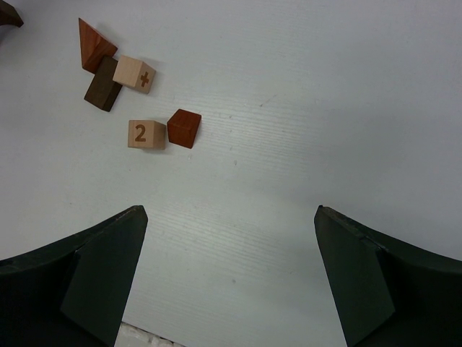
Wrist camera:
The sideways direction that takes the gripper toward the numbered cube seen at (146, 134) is left.
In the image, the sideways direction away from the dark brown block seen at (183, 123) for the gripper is right.
